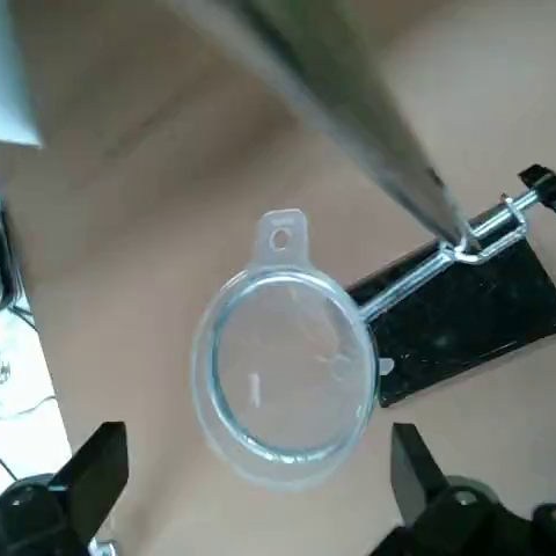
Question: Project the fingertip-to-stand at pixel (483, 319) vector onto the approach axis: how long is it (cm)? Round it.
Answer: Roughly 29cm.

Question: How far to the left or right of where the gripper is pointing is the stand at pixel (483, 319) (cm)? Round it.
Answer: 20cm to the right.

